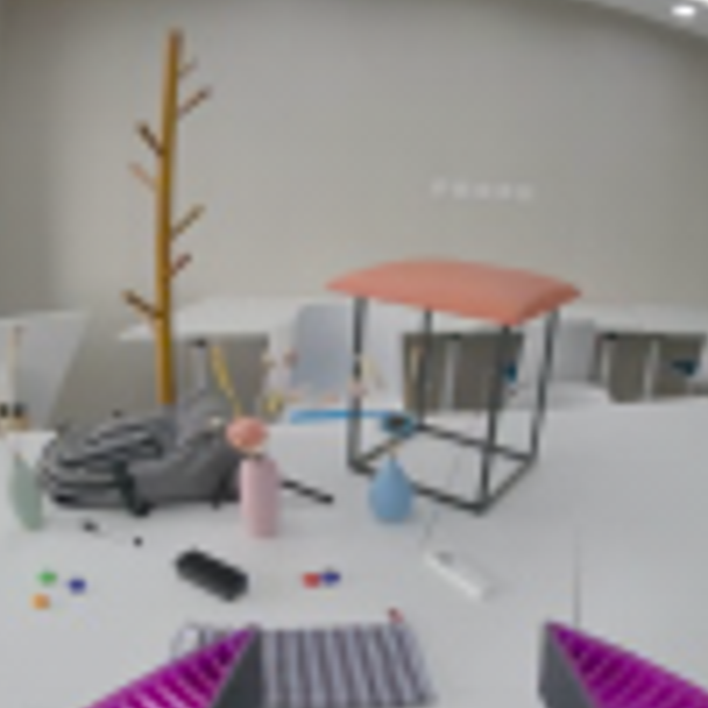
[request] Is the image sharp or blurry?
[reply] The whole image is quite blurry, with little fine detail.
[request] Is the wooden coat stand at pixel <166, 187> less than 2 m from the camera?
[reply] Yes.
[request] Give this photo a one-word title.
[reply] Tabletop
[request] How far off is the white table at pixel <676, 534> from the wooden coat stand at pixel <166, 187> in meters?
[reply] 1.53
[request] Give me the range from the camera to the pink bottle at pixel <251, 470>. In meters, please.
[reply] 1.10
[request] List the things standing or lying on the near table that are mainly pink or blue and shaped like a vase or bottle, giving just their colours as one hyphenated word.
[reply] Pink-blue
